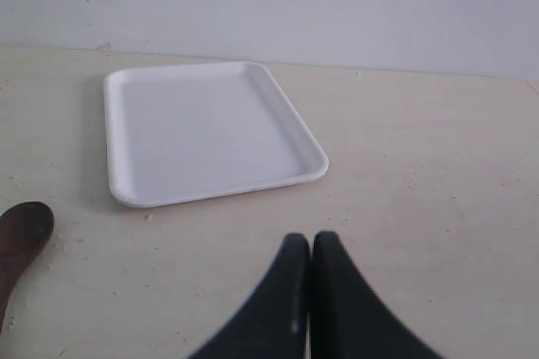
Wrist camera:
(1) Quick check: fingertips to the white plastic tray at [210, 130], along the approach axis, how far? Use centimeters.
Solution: 38.6 cm or so.
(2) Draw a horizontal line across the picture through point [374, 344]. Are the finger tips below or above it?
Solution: In the picture, the finger tips are above point [374, 344].
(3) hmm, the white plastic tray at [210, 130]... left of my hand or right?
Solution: Left, judging by the image.
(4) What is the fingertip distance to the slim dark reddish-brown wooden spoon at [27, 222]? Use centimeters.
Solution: The slim dark reddish-brown wooden spoon at [27, 222] is 31.7 cm away.
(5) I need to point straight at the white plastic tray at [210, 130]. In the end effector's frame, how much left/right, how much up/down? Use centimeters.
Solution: The sideways and vertical offset from the gripper's axis to the white plastic tray at [210, 130] is 10.5 cm to the left and 10.1 cm down.
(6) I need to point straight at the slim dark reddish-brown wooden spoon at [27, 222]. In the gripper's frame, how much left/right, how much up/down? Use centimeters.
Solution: In the gripper's frame, pointing the fingers straight at the slim dark reddish-brown wooden spoon at [27, 222] calls for a shift of 20.5 cm to the left and 11.1 cm down.
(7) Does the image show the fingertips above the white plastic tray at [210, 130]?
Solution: No.
